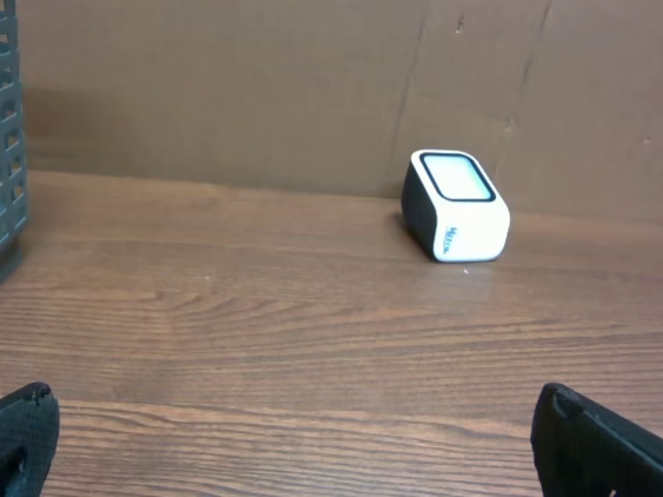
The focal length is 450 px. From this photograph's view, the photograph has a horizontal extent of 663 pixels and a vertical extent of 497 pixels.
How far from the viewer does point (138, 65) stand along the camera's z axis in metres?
0.53

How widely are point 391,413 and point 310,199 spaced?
1.151 ft

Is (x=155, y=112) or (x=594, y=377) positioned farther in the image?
(x=155, y=112)

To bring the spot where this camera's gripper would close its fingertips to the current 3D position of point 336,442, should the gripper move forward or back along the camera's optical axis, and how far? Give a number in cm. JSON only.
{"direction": "forward", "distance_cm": 19.0}

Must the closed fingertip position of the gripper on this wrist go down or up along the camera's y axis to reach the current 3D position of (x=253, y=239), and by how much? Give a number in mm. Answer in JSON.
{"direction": "up", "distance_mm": 44}

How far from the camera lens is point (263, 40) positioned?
0.53 meters

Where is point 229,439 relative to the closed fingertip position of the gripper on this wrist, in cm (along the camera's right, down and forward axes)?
(-5.3, 8.5, 17.7)

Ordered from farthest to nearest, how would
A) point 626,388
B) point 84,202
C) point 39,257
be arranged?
point 84,202
point 39,257
point 626,388

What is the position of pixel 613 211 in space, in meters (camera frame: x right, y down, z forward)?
(0.412, -0.054, 0.695)

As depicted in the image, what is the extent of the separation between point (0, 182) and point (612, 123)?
0.71 meters

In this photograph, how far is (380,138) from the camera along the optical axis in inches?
23.80

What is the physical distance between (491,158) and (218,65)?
380mm

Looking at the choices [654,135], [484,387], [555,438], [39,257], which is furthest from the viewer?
[654,135]

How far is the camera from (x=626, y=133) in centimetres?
63.4

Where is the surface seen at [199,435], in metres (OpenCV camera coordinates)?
(-0.082, 0.116, 0.271)

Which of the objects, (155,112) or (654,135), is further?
(654,135)

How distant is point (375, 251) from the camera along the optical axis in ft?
1.66

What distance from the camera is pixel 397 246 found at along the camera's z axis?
52.5 centimetres

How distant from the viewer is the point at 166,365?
31.4 centimetres

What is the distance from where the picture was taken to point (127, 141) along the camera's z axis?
57.3cm

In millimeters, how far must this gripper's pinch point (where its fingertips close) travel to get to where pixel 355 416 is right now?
226

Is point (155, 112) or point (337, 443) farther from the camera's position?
point (155, 112)

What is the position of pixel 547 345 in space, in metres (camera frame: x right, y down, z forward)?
(0.186, 0.084, 0.406)

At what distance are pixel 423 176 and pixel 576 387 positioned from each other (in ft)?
0.84

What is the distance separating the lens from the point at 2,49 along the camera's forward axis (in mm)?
309

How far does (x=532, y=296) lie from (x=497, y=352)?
0.11m

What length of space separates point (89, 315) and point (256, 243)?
7.40 inches
